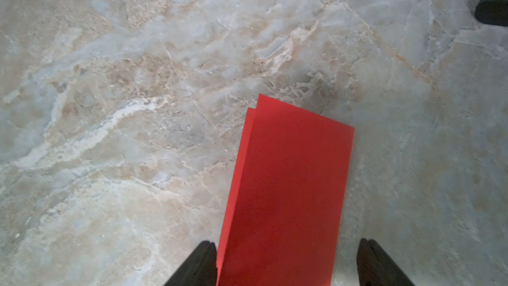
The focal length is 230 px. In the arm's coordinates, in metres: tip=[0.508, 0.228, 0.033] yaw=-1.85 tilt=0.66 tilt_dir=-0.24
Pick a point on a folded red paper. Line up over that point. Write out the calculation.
Folded red paper: at (284, 210)
Going straight down, the gripper lands at: (286, 240)
Gap right in the picture ~ -0.001 m
Gap up in the picture ~ 0.017 m
Picture right, in the arm's axes = (cos(yaw), sin(yaw)) = (cos(-1.85), sin(-1.85)) = (-0.276, -0.961)
Picture up, in the arm's axes = (-sin(yaw), cos(yaw)) = (0.961, -0.276)
Move = gap right * picture right + gap up * picture up = -0.001 * (-0.276, -0.961) + 0.017 * (0.961, -0.276) = (0.017, -0.004) m
Target = tip + move = (0.508, 0.228) + (0.017, -0.004) = (0.525, 0.224) m
Distance to move = sqrt(0.017**2 + (-0.004)**2) = 0.017 m
Lined up to begin with (within 0.02 m)? 0.017 < 0.02, so yes
